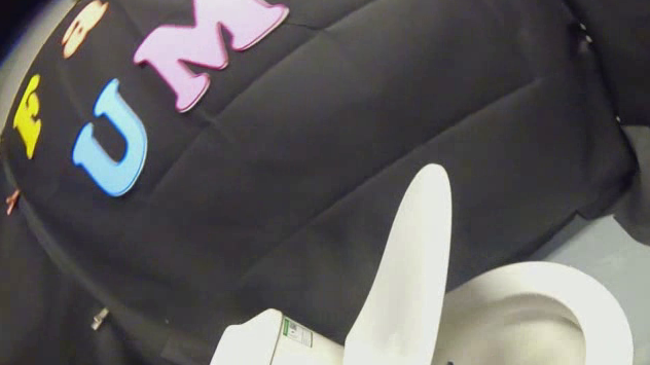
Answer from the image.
Between the point at column 331, row 287 and the point at column 646, row 142, the object deeper in the scene is the point at column 331, row 287.
Between the point at column 257, row 306 and the point at column 464, row 194, the object deeper in the scene is the point at column 257, row 306.
From the lens, the point at column 340, row 173 is about 87 cm away.
The estimated depth of the point at column 536, row 197 from the camera is 84 cm.
Taking depth into account, the point at column 340, row 173 and the point at column 540, row 185 are 58 cm apart.
The point at column 540, row 185 is at a depth of 83 cm.
